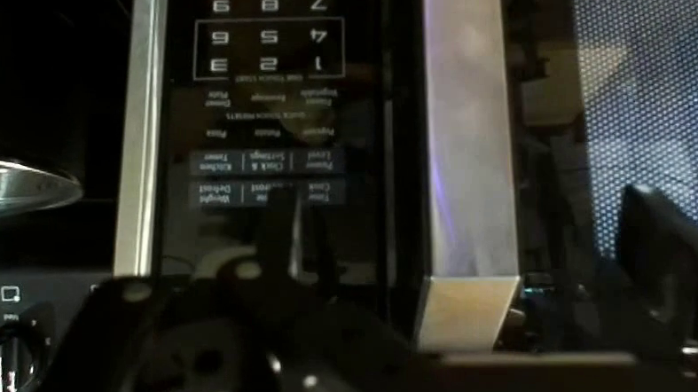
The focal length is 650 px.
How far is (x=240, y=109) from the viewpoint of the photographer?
25.1cm

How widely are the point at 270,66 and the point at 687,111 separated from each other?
0.517 ft

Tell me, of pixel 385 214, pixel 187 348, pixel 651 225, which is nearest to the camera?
pixel 187 348

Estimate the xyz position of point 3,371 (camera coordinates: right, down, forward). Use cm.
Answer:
(-26.0, 13.1, 49.7)

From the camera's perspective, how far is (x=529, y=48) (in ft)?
0.807

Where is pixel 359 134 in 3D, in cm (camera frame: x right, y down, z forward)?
(0.4, -2.4, 24.8)

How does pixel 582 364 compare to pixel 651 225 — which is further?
pixel 651 225

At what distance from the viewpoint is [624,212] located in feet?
0.527

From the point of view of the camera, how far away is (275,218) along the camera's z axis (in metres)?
0.140

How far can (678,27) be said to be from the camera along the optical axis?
247 mm

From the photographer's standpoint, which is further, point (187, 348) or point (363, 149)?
point (363, 149)

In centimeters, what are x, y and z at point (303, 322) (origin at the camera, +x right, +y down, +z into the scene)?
(-0.7, 1.8, 9.7)

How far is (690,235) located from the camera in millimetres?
134

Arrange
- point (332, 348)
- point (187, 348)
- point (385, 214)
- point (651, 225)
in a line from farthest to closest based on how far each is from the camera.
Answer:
point (385, 214) → point (651, 225) → point (187, 348) → point (332, 348)

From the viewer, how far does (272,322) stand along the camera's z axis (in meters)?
0.101

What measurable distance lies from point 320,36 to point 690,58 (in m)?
0.141

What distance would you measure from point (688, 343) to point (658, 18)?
0.159 meters

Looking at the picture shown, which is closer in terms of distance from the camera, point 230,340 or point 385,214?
point 230,340

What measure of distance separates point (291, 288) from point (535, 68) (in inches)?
6.55

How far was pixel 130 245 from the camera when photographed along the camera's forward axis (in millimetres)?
240

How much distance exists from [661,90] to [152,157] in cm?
19.3

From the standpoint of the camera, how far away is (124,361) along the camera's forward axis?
3.70 inches

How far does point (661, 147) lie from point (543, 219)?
52mm
